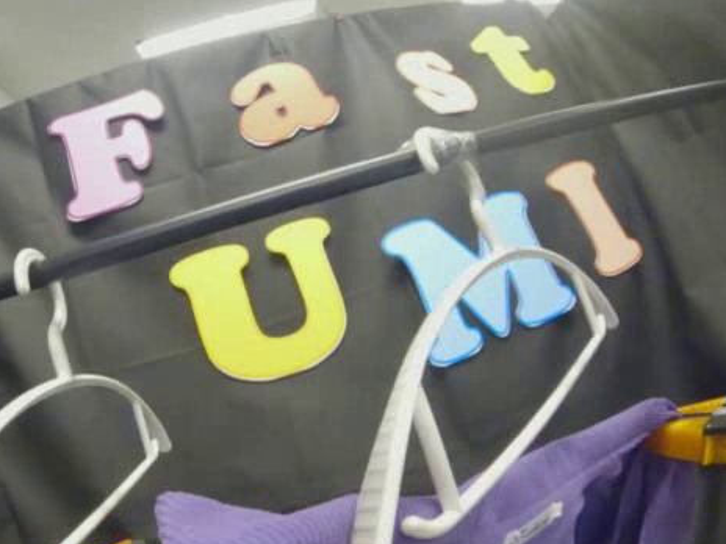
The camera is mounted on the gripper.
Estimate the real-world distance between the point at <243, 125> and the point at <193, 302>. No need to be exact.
46 centimeters
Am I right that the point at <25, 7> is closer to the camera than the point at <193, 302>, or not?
no
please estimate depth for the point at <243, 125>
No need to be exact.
103 centimeters
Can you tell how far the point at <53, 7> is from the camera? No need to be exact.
186 centimeters
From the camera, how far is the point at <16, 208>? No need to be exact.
92 centimeters
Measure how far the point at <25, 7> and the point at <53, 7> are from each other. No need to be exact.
15 centimeters
